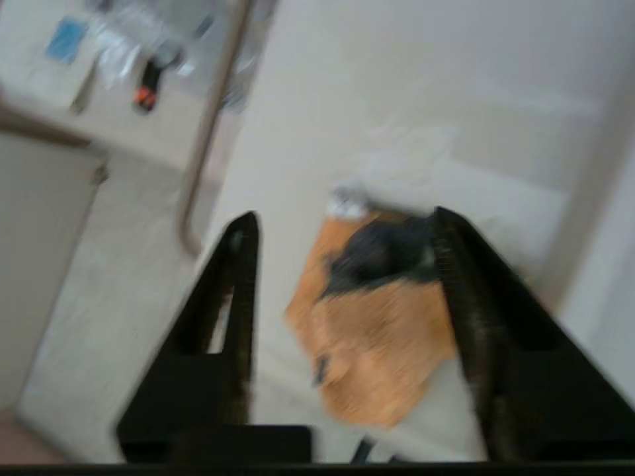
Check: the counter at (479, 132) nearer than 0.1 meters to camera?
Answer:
nope
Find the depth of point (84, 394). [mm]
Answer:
It's 1418 millimeters away.
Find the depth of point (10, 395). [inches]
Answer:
Maybe 56.8 inches.
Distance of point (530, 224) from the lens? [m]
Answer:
Estimated at 0.251 meters.
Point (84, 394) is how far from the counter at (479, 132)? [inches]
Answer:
They're about 61.9 inches apart.
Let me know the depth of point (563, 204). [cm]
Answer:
It's roughly 24.5 centimeters from the lens.
